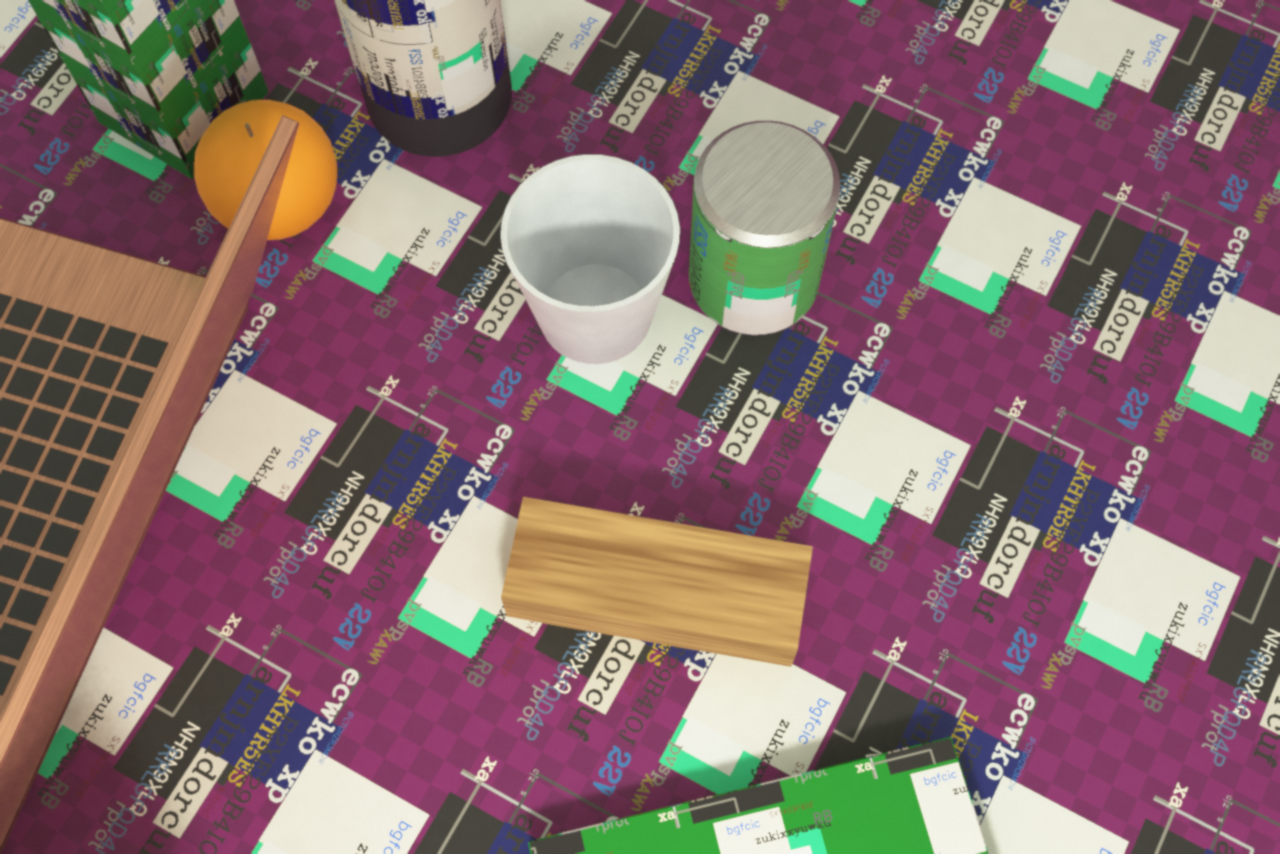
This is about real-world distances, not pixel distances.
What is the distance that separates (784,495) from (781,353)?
0.084 metres

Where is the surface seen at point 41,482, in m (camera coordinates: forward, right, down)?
(0.832, -0.318, 0.030)

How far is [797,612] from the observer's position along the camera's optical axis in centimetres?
78.0

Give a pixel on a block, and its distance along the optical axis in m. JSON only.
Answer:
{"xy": [657, 581], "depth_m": 0.786}

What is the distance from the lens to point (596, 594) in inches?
30.87

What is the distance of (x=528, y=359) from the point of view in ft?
2.863

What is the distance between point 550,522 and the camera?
798mm

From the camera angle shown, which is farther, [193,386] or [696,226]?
[696,226]

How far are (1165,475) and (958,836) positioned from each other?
235 mm

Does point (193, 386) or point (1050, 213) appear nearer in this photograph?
point (193, 386)

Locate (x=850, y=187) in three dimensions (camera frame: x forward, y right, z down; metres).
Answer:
(0.913, 0.123, -0.140)

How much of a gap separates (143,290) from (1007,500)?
49.1 cm

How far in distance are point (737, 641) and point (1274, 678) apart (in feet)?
0.917

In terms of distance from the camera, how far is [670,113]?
3.061ft

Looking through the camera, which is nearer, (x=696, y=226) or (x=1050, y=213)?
(x=696, y=226)

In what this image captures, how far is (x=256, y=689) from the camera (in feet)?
2.635

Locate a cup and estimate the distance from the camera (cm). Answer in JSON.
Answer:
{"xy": [591, 253], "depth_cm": 88.1}

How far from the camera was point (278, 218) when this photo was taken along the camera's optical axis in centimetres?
85.6

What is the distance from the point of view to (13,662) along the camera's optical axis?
2.614 ft
